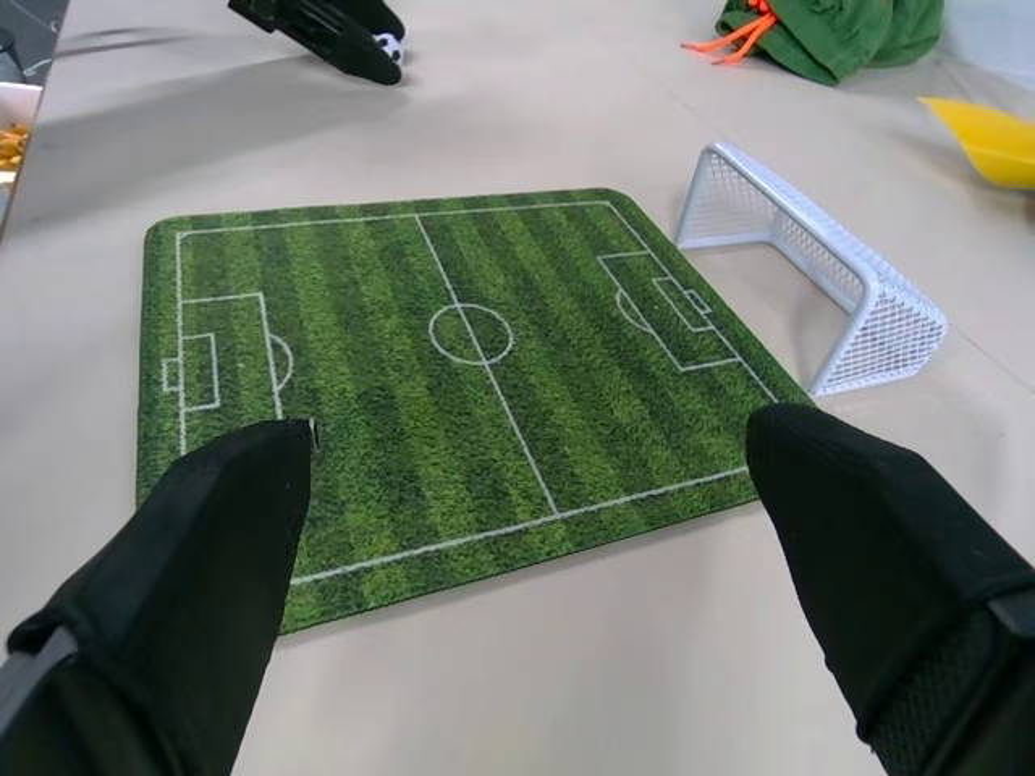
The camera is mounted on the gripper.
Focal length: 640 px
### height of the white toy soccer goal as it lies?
around 2 inches

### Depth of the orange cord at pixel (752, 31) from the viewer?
around 21 inches

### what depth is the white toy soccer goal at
around 12 inches

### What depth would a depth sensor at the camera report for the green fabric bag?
around 21 inches

